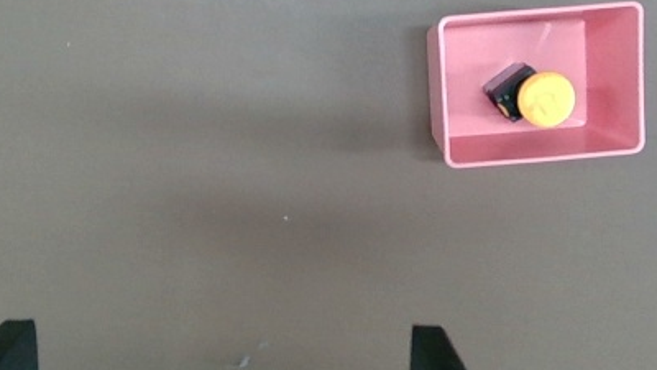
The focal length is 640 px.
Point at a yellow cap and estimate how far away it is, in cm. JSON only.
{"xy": [547, 91], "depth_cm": 43.9}
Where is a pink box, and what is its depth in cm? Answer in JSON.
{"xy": [583, 41], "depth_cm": 51.2}
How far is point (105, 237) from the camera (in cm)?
53.8
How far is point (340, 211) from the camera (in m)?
0.533
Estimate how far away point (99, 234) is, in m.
0.537
